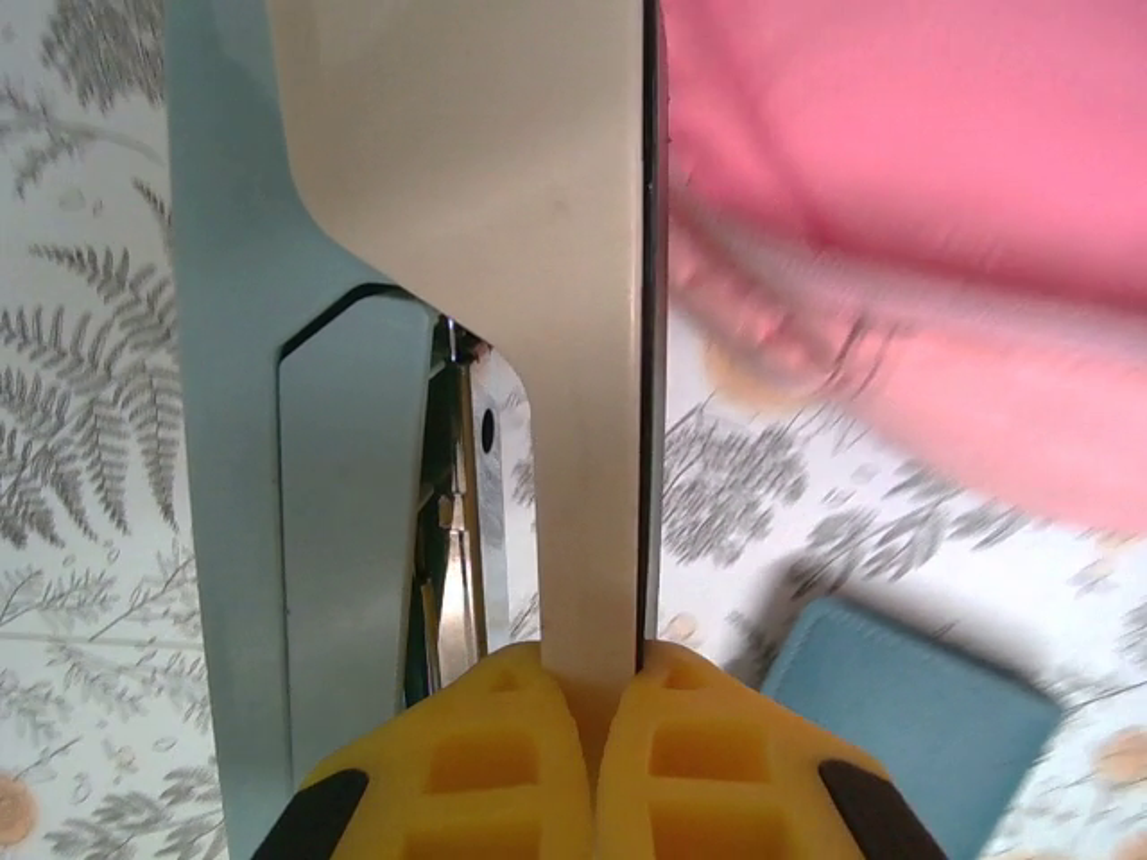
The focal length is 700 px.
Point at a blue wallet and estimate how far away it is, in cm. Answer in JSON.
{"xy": [957, 733], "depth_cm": 18.9}
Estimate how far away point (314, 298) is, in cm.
7.8
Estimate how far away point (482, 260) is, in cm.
6.9
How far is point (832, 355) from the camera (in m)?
0.20
